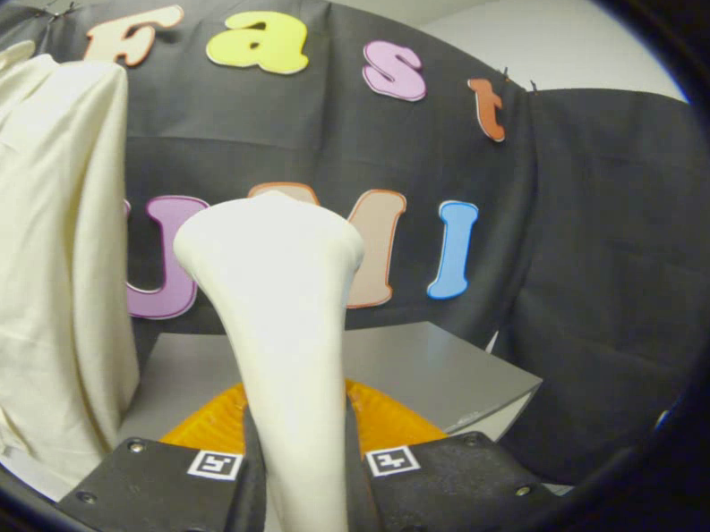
<question>Which one is more in the foreground, the grey table at x=433, y=371 or the point at x=177, y=299?</question>
<answer>The grey table at x=433, y=371</answer>
<question>Which one is more in the foreground, the point at x=335, y=42 or the point at x=417, y=72?</question>
<answer>The point at x=335, y=42</answer>
<question>Which one is more in the foreground, the point at x=418, y=224 or the point at x=196, y=206?</question>
<answer>The point at x=196, y=206</answer>
<question>30 cm — is the point at x=266, y=162 closer than that to the camera?</question>
<answer>No</answer>
<question>Roughly how far is the point at x=418, y=224 from the grey table at x=433, y=371 in the actual scene, in centimetres?</question>
<answer>43.3 cm</answer>
<question>From the camera, how far is the point at x=315, y=98, in centimetres?</question>
<answer>54.0 cm</answer>
<question>I'd like to know the distance between the point at x=335, y=42 and the point at x=196, y=206. Use centimetres.</question>
<answer>58.5 cm</answer>
